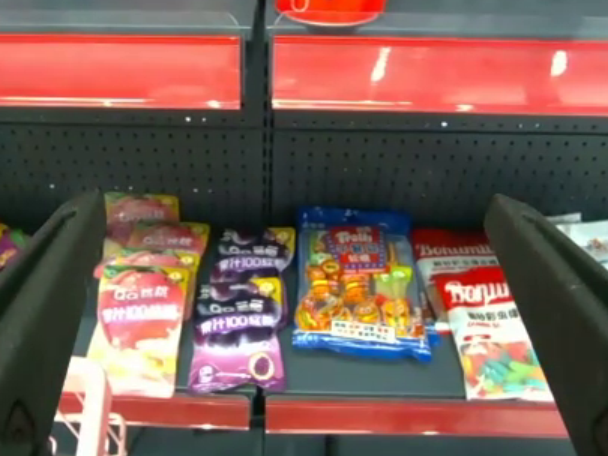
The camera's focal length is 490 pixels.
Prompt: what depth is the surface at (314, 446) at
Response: 845mm

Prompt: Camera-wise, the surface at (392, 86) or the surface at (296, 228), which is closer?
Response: the surface at (392, 86)

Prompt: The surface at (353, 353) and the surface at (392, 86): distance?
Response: 377mm

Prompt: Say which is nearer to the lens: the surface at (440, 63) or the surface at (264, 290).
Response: the surface at (440, 63)

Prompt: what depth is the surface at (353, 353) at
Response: 574mm

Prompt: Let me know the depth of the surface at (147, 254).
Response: 637mm

